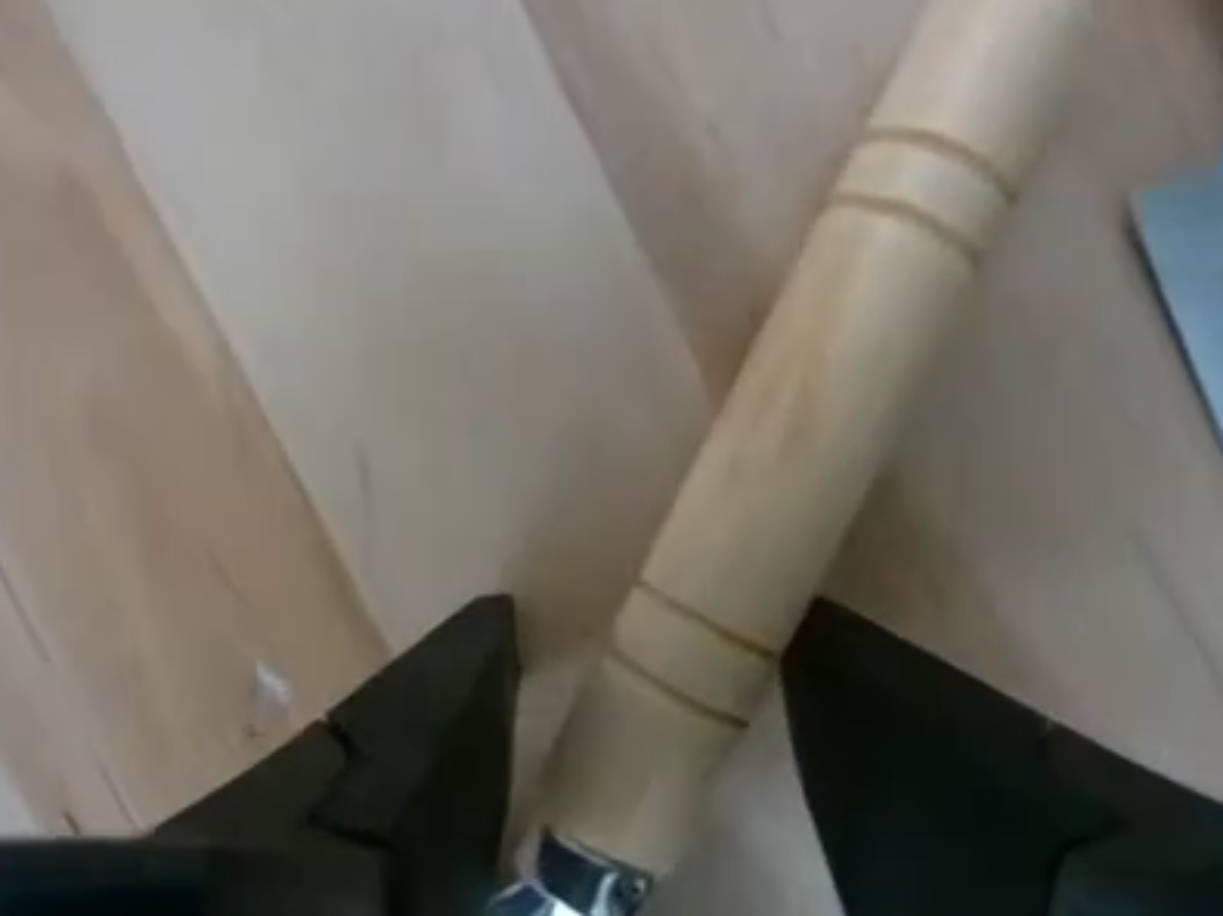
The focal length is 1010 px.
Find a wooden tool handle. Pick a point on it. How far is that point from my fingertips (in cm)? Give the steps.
Where the fingertips would meet: pixel (653, 637), depth ≈ 11.0 cm
Wooden tool handle: pixel (945, 153), depth ≈ 8.9 cm
Ahead = object depth − fingertip depth = 8.9 − 11.0 = -2.1 cm
Right of the fingertips ≈ 2.4 cm
Down from the fingertips ≈ -4.7 cm
Total distance = √(ahead² + right² + down²) = √((-2.1)² + 2.4² + (-4.7)²) = 5.7 cm
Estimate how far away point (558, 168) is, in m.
0.10
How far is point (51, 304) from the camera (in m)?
0.10
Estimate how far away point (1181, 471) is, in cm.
10.8
